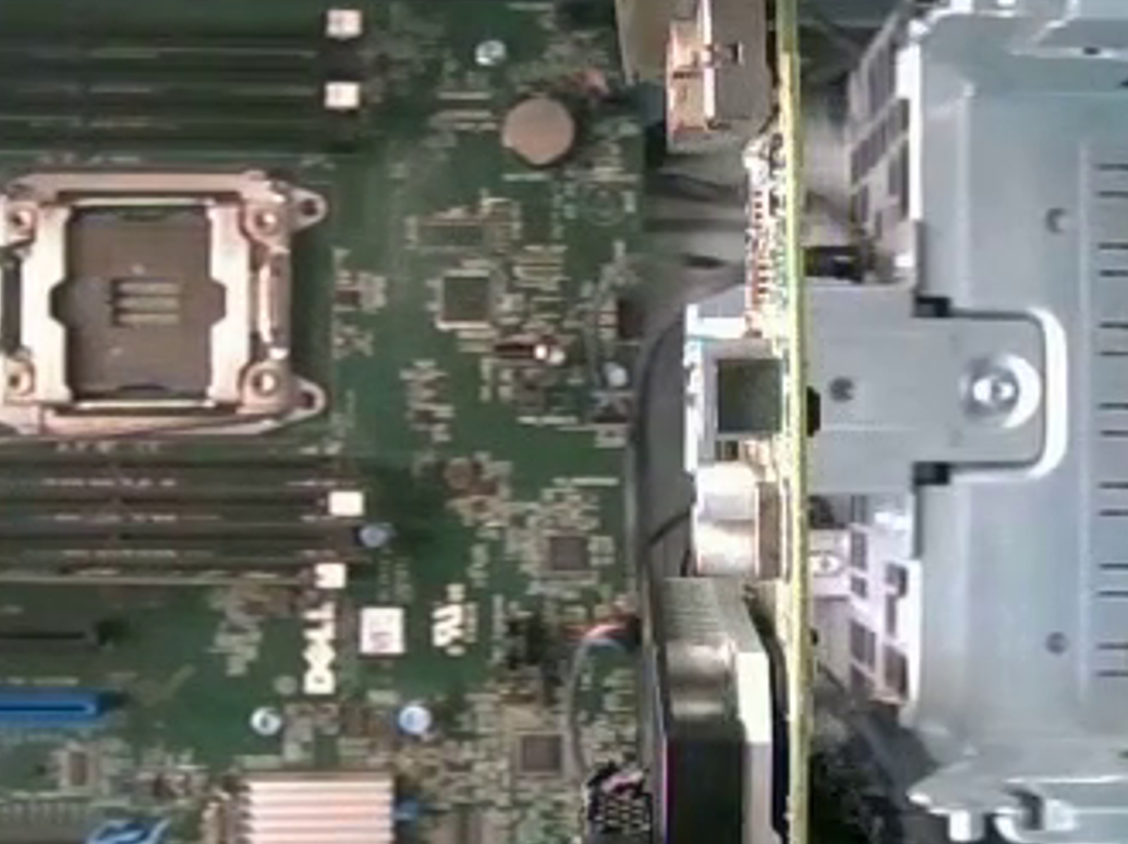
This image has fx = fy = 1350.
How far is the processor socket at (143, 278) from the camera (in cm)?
38.9
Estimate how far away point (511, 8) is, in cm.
39.6
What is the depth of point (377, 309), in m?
0.393
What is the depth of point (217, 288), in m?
0.387
